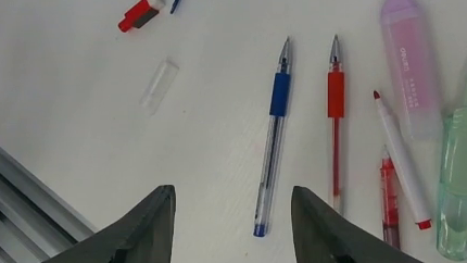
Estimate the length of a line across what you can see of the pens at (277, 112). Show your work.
Physical size: about 13.7 cm
Edges: (259, 237), (288, 38)
Apparent size = sqrt((288 - 259)^2 + (237 - 38)^2) = 201 px
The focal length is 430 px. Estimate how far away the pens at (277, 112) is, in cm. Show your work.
Depth = focal length * physical size / apparent size = 430 * 13.7 / 201 = 29.3 cm
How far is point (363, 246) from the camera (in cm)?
9.1
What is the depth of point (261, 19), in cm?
29.9
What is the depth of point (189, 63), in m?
0.323
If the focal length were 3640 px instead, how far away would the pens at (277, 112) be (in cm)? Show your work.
Depth = focal length * physical size / apparent size = 3640 * 13.7 / 201 = 248.1 cm
